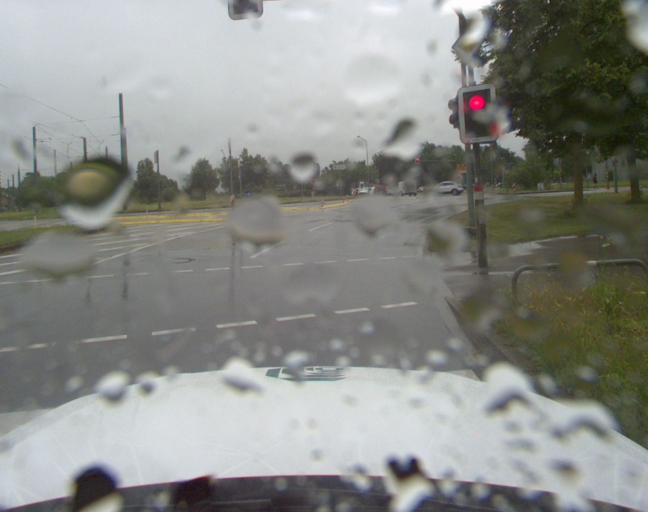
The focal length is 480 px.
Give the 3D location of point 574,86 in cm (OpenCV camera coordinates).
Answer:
(749, -505, 1411)

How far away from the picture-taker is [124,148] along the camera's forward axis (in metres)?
33.5

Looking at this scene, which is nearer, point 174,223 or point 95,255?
point 95,255

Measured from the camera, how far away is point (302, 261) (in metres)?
9.75

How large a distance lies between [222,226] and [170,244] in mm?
5321

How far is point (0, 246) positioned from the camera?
11816mm

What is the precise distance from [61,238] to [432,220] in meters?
11.6

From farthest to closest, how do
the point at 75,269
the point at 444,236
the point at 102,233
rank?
1. the point at 102,233
2. the point at 444,236
3. the point at 75,269

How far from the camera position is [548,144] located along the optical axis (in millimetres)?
24778

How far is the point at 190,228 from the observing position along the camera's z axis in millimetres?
18079

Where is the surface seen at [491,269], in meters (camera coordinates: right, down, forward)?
(2.82, 0.18, 8.41)

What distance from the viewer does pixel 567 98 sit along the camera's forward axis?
14020 mm

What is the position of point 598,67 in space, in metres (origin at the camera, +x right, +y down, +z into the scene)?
(9.55, -6.52, 16.37)

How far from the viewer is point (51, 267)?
9356 mm

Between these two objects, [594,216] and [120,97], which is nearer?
[594,216]

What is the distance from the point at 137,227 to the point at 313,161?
91.0ft

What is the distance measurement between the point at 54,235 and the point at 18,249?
6.16ft

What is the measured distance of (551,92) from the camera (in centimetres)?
1441

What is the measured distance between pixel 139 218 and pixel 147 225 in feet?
20.6

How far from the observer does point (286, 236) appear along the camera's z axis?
1455 cm

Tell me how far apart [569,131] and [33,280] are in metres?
18.8

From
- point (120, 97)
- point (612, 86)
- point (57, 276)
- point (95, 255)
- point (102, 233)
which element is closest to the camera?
point (57, 276)

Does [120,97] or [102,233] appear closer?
[102,233]
